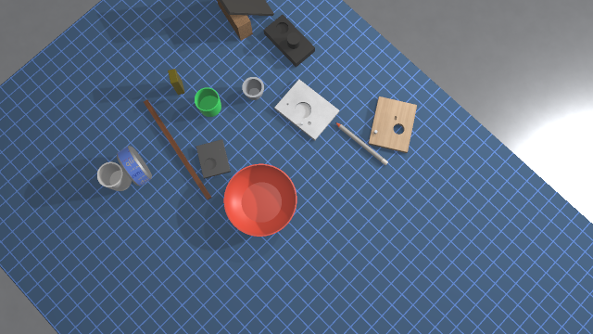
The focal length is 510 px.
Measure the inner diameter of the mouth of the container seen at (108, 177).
about 4.7 cm
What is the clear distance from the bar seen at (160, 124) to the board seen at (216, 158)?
about 0.8 cm
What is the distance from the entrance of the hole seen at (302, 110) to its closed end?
about 0.6 cm
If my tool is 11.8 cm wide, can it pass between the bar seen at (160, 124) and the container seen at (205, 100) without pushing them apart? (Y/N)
N
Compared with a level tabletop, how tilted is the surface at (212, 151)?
about 0 deg
